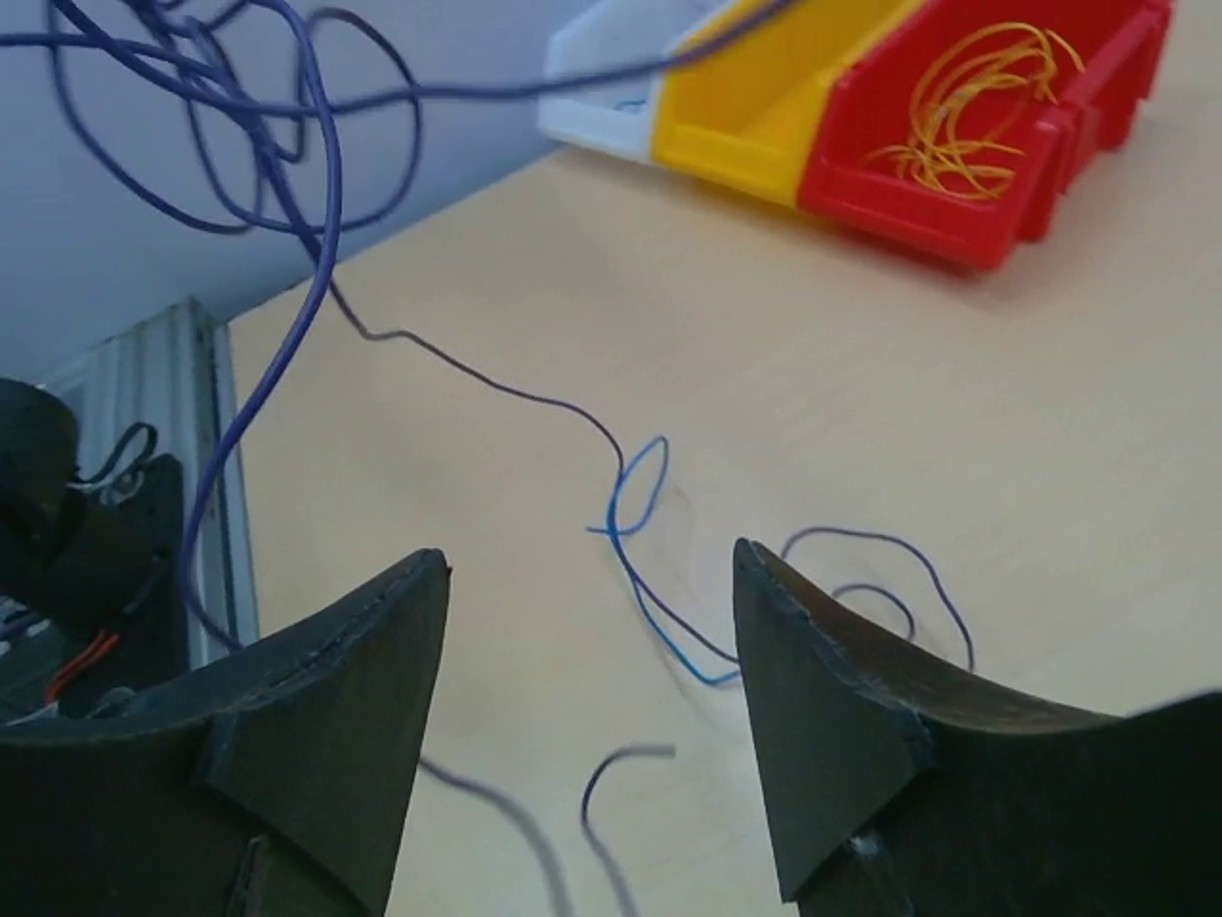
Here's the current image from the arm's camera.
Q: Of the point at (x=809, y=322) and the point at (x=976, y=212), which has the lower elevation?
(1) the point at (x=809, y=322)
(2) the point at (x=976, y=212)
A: (1) the point at (x=809, y=322)
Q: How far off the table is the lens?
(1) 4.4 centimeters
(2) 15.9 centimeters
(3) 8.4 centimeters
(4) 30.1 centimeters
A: (4) 30.1 centimeters
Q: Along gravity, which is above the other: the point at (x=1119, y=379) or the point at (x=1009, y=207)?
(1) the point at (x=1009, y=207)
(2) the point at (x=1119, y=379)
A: (1) the point at (x=1009, y=207)
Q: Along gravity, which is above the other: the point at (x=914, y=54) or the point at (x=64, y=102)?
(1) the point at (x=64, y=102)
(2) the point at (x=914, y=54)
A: (1) the point at (x=64, y=102)
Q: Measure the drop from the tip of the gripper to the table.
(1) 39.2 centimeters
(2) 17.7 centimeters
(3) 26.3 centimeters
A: (2) 17.7 centimeters
